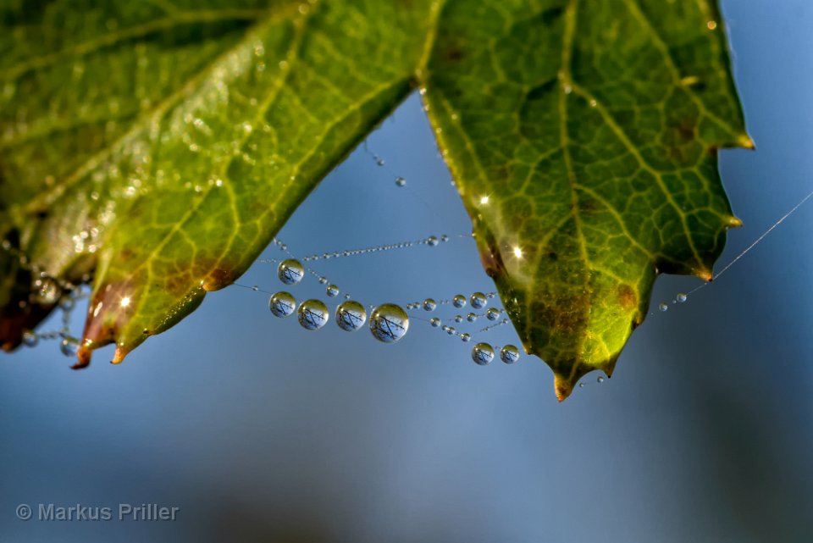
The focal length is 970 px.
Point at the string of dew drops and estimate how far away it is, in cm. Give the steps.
Pixel: (383, 313)
Edges: (235, 283), (517, 349)
Size in the image = √((517 − 235)² + (349 − 283)²) = 290 px
Physical size ≈ 2.5 cm
Depth = focal length × physical size / size in the image = 970 × 2.5 / 290 = 8.4 cm
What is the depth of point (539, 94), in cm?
5.1
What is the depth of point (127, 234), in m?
0.05
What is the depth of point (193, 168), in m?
0.05
